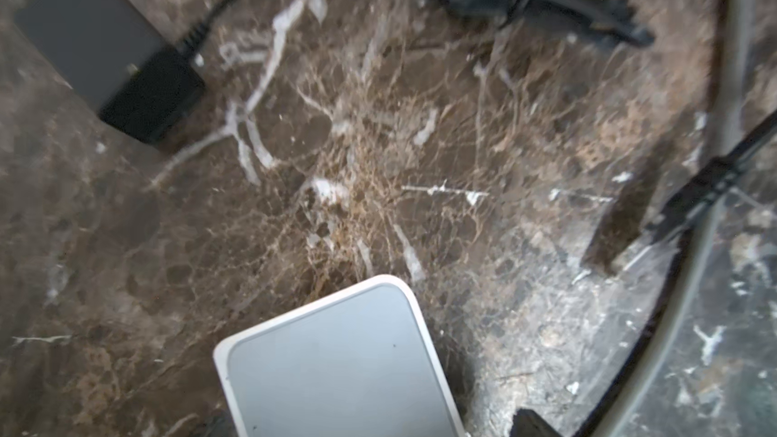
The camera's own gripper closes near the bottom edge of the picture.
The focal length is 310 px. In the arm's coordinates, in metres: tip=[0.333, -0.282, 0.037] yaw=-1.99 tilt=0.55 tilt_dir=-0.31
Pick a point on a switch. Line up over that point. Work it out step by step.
Switch: at (343, 404)
Where the gripper would land: (372, 415)
Offset right in the picture ≈ -0.009 m
Offset up in the picture ≈ 0.004 m
Picture right, in the arm's axes = (cos(yaw), sin(yaw)) = (cos(-1.99), sin(-1.99)) = (-0.407, -0.913)
Picture up, in the arm's axes = (-sin(yaw), cos(yaw)) = (0.913, -0.407)
Move = offset right * picture right + offset up * picture up = -0.009 * (-0.407, -0.913) + 0.004 * (0.913, -0.407) = (0.007, 0.007) m
Target = tip + move = (0.333, -0.282) + (0.007, 0.007) = (0.340, -0.275) m
Distance to move = sqrt(0.007^2 + 0.007^2) = 0.010 m
Lined up to begin with (within 0.02 m)? 0.010 < 0.02, so yes
